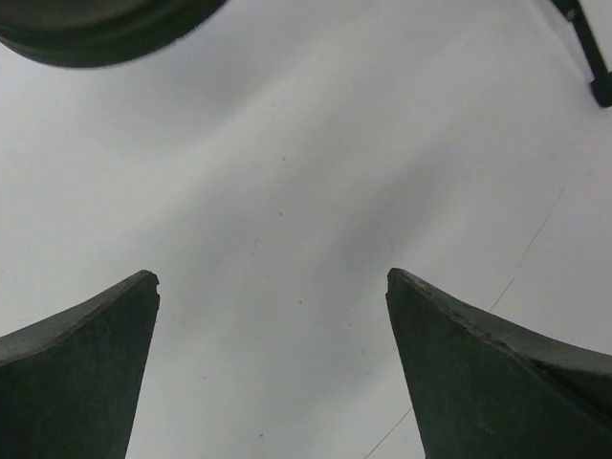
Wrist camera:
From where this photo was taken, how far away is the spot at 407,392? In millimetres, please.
about 232mm
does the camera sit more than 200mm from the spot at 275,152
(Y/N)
Y
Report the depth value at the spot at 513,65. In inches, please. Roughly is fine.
about 12in
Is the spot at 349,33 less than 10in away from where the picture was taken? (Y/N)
N
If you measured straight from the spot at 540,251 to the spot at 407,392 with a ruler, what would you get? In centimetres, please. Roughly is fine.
about 12cm
